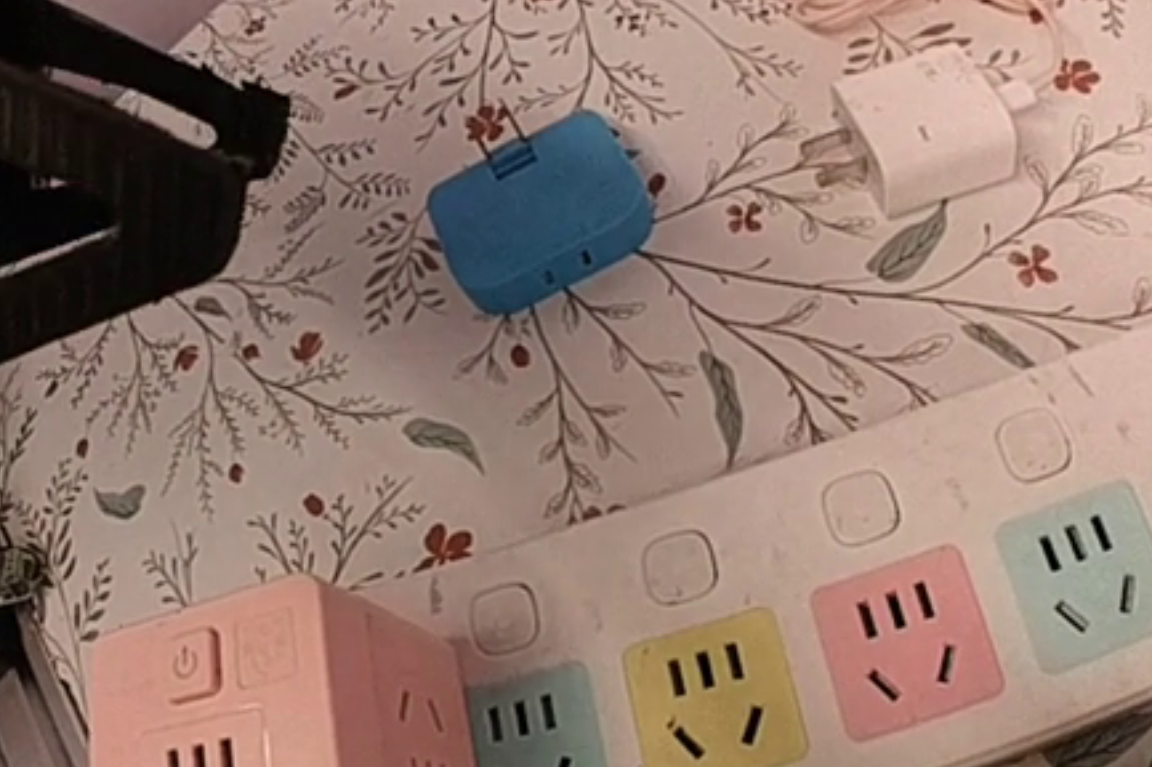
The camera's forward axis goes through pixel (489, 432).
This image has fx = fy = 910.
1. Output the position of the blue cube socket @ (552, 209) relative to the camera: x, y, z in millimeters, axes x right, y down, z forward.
[19, -67, 269]
